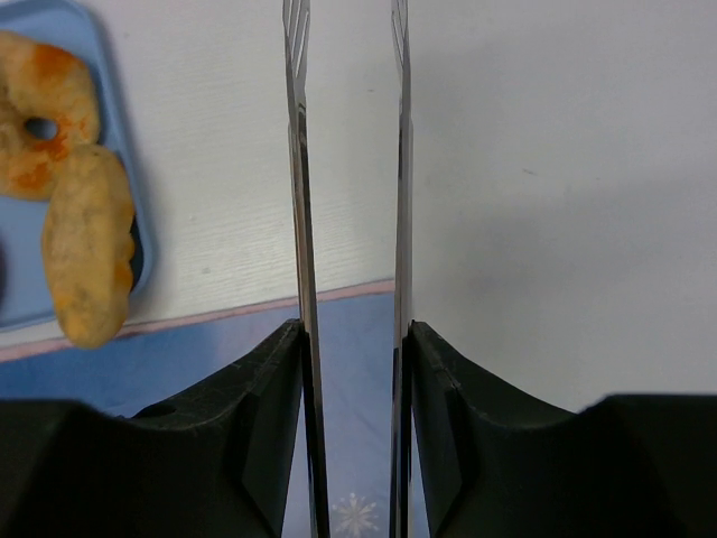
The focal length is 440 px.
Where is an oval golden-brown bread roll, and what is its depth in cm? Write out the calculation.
Pixel: (87, 246)
Edges: (87, 146), (87, 348)
Apparent span = 348 - 146 = 202 px
Actual span ≈ 12.8 cm
Depth = focal length × actual span / apparent span = 440 × 12.8 / 202 = 27.9 cm
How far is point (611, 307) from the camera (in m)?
0.298
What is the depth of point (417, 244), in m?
0.303
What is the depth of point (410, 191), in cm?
30.2
